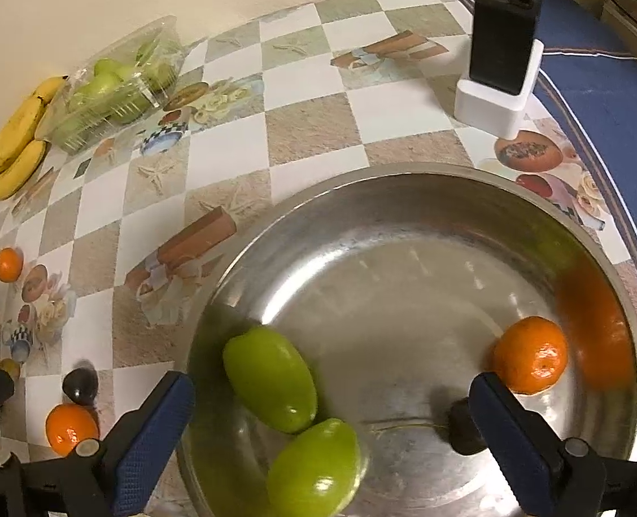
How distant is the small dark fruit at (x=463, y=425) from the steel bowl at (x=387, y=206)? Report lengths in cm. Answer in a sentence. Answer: The distance of the steel bowl at (x=387, y=206) from the small dark fruit at (x=463, y=425) is about 11.8 centimetres.
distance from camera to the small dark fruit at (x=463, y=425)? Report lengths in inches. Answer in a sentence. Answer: The distance between the lens and the small dark fruit at (x=463, y=425) is 5.2 inches.
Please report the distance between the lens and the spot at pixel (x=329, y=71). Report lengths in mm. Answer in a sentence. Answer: In camera coordinates, the spot at pixel (x=329, y=71) has a depth of 268 millimetres.
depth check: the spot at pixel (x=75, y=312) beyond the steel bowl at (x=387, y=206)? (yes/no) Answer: yes
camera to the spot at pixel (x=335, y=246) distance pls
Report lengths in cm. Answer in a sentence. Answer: The estimated depth of the spot at pixel (x=335, y=246) from the camera is 19.2 centimetres.
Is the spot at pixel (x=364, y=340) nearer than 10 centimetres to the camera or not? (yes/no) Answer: no
